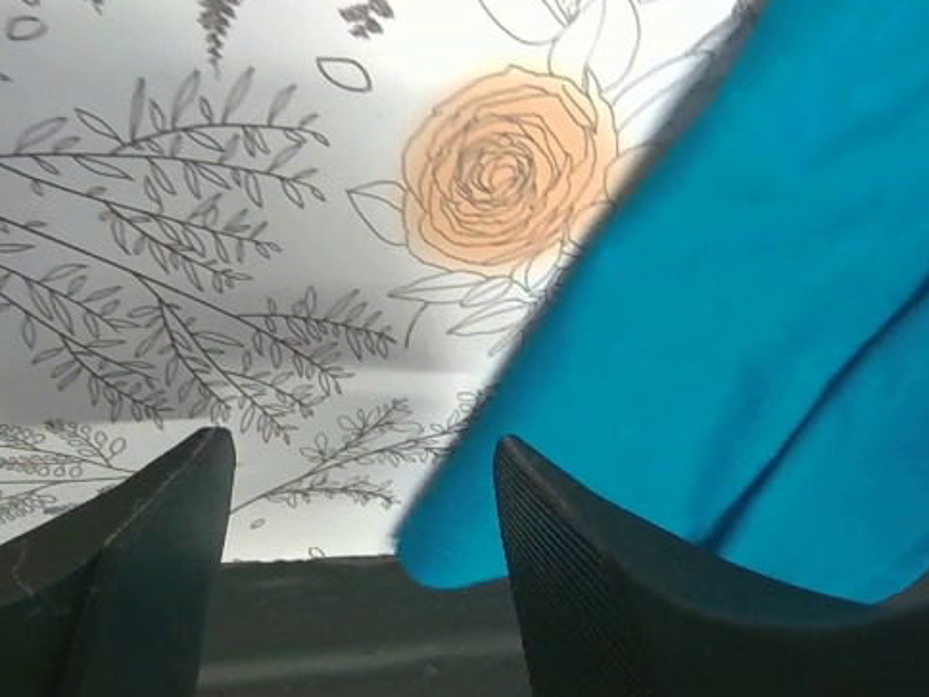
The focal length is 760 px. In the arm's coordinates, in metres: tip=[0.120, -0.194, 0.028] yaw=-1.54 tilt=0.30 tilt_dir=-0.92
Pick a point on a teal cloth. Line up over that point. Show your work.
Teal cloth: pixel (759, 361)
Spot straight below the gripper: (338, 389)
Error right in the image ≈ 0.105 m
Error up in the image ≈ -0.010 m (as if seen from straight overhead; perspective puts the point's pixel above the landing spot)
Image right, in the arm's axes = (cos(yaw), sin(yaw)) = (cos(-1.54), sin(-1.54)) = (0.031, -1.000)
Image up, in the arm's axes = (-sin(yaw), cos(yaw)) = (1.000, 0.031)
Move = error right × image right + error up × image up = 0.105 × (0.031, -1.000) + (-0.010) × (1.000, 0.031) = (-0.007, -0.105) m
New position = tip + move = (0.120, -0.194) + (-0.007, -0.105) = (0.113, -0.299) m
Length of the move = √((-0.007)² + (-0.105)²) = 0.105 m
Already lined up (within 0.02 m)? 0.105 ≥ 0.02, so no
